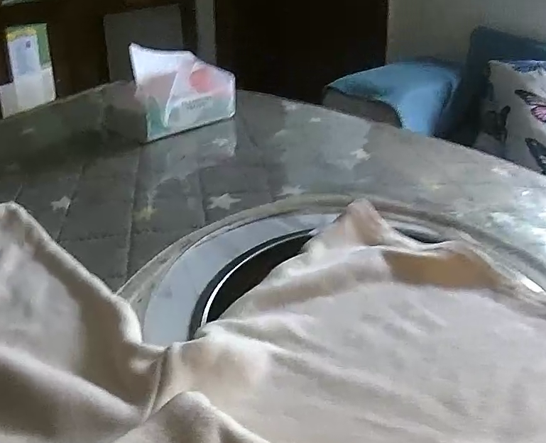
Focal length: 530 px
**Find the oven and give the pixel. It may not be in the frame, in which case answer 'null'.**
null

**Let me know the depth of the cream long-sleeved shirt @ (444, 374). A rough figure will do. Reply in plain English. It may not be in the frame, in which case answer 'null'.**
It's about 261 mm away.

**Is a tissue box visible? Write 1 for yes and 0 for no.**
1

